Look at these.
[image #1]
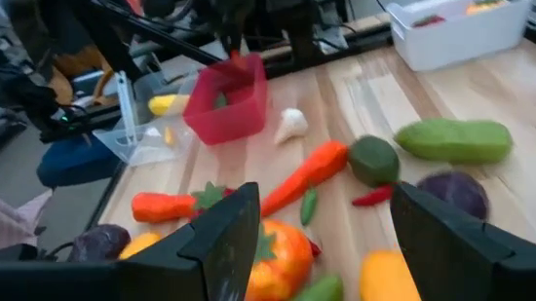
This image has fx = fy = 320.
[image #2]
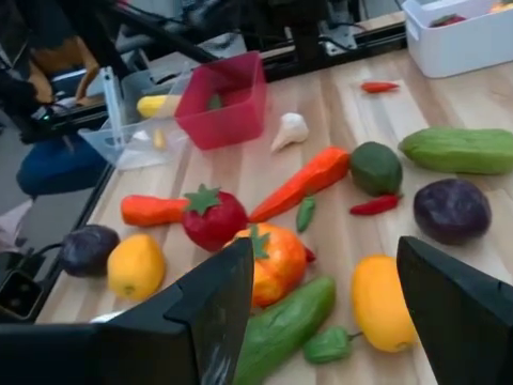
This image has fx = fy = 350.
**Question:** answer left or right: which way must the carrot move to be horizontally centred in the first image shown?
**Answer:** right

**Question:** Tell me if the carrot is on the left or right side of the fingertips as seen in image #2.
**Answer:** left

